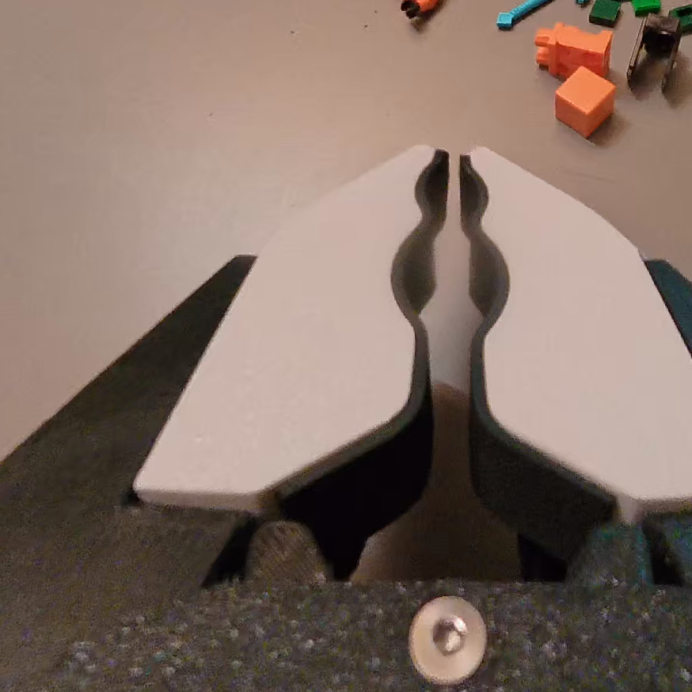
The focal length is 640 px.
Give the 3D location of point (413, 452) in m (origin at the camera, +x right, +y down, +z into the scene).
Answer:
(0.009, 0.011, 0.078)

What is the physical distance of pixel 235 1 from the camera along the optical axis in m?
0.210

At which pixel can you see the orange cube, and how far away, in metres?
(585, 100), 0.153 metres

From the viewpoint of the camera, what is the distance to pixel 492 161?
111 mm

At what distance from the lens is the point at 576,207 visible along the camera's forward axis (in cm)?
9.9

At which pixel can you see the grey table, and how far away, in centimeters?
[111, 98], 21.2 centimeters

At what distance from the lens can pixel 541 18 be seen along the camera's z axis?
175 millimetres

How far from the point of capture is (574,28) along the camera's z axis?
155 millimetres

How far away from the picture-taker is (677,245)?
0.490 feet

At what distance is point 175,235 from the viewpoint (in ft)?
0.629

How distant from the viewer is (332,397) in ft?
0.255

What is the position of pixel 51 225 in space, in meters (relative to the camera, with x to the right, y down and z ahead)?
(-0.084, -0.039, 0.204)
